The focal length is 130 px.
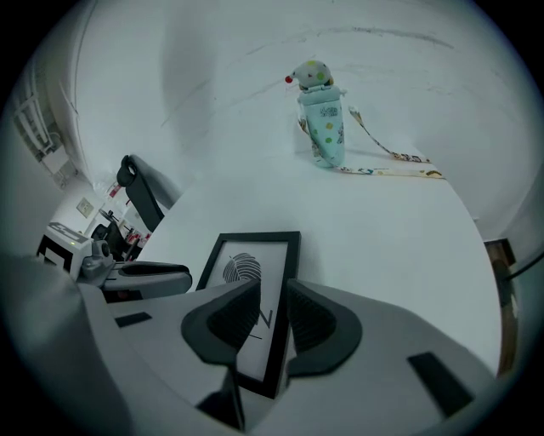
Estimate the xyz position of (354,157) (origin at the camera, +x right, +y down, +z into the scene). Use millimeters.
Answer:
(208, -152, 276)

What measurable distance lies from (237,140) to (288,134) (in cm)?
18.0

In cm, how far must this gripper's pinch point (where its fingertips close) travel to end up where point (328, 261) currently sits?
9.0

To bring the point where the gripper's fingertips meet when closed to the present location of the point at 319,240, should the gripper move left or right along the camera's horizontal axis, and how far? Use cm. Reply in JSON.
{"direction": "right", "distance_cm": 7.3}

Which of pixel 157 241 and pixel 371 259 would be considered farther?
pixel 157 241

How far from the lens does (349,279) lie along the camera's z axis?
0.129 metres

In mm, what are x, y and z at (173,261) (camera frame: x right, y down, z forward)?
(-235, 107, 250)

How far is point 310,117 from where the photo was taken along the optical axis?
209 millimetres

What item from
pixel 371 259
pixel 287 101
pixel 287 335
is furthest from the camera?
pixel 287 101

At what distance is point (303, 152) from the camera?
375mm

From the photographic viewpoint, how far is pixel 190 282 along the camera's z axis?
0.136 m

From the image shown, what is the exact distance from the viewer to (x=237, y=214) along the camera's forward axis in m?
0.278

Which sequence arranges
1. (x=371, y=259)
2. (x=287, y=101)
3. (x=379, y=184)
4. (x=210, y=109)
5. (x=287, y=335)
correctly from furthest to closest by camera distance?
(x=210, y=109)
(x=287, y=101)
(x=379, y=184)
(x=371, y=259)
(x=287, y=335)

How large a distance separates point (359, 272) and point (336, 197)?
133mm

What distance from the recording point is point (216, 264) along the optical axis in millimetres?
198

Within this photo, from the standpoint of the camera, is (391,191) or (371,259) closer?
(371,259)

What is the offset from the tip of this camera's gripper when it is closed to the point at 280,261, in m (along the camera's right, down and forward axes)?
(0.017, 0.007, 0.061)

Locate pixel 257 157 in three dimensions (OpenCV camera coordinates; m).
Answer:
(-0.058, -0.214, 0.441)

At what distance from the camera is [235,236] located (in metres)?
0.220

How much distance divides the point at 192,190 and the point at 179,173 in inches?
8.73

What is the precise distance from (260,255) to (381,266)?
0.530 ft

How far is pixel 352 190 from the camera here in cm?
21.3

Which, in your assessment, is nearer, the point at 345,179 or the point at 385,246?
the point at 385,246

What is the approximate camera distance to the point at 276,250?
17.9cm

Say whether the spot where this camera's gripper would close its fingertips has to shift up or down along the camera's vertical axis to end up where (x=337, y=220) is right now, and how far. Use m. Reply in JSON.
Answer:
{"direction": "up", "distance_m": 0.048}

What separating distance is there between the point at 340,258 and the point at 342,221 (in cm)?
5.9

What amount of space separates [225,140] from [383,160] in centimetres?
49.2
